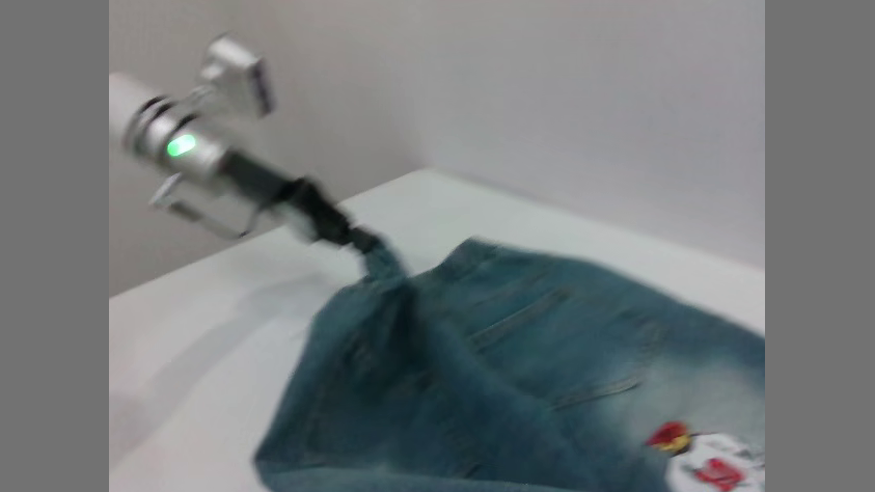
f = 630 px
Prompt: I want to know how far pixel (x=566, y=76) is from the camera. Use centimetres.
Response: 65.5 cm.

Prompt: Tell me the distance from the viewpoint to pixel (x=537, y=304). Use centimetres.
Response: 58.5 cm.

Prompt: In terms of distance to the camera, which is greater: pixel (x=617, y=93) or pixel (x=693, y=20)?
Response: Pixel (x=617, y=93).

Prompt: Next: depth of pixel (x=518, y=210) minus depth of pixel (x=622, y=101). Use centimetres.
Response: 16.9 cm.

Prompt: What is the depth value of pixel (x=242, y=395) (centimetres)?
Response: 56.3 cm.

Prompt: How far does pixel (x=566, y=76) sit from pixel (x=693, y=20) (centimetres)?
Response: 16.7 cm.

